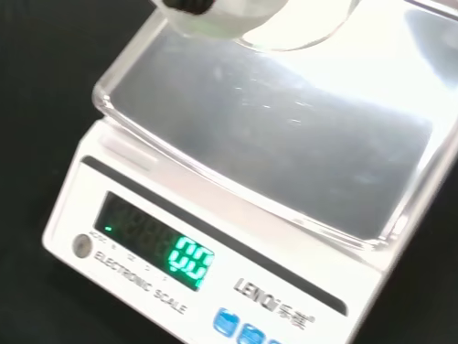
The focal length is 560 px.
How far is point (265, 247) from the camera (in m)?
0.298
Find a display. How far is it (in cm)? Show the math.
Position in the image: (124, 223)
Edge pixels: (143, 258), (163, 223)
Size in the image = √((163 − 143)² + (258 − 223)²) = 40 px
Real size ≈ 2.4 cm
Distance from the camera = focal length × real size ÷ size in the image = 560 × 2.4 ÷ 40 = 33.6 cm
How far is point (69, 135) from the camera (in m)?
0.409
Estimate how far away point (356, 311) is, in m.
0.280
